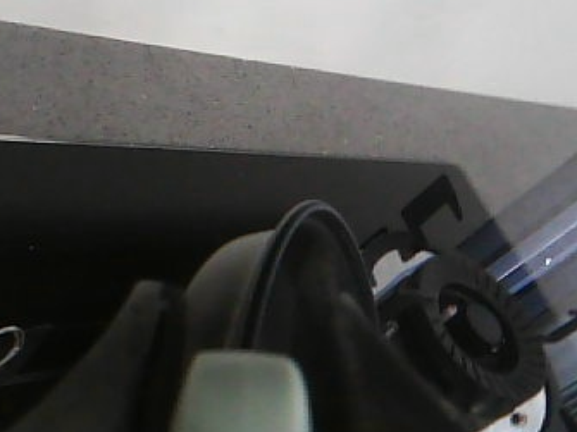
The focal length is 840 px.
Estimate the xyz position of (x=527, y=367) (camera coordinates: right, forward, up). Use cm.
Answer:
(16.0, 58.7, -10.1)

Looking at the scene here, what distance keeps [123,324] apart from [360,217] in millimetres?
536

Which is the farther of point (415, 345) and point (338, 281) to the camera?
point (415, 345)

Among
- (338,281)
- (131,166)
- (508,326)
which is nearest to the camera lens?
(338,281)

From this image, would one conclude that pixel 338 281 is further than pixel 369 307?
No

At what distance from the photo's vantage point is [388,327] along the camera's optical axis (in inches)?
21.97

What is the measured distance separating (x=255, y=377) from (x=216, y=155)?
50.1cm

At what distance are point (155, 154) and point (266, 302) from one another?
1.423 ft

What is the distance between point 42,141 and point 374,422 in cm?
44.5

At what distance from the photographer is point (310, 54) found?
0.714m

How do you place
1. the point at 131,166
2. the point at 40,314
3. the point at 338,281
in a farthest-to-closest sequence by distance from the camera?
the point at 131,166
the point at 40,314
the point at 338,281

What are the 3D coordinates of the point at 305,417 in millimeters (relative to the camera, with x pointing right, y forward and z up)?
(2, 89, -21)

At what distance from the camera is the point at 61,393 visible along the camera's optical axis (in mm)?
89

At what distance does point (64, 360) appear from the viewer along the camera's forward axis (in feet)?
1.380

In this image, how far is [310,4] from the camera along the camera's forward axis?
0.649 meters

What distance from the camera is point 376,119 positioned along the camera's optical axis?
29.34 inches

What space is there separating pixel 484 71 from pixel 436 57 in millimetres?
85

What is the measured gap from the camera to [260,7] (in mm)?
629

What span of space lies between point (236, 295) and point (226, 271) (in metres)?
0.012

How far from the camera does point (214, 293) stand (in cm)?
13.0

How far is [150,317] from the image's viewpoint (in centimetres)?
11.1

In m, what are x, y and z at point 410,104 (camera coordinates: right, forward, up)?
(0.116, 0.802, 0.106)

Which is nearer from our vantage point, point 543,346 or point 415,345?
point 415,345
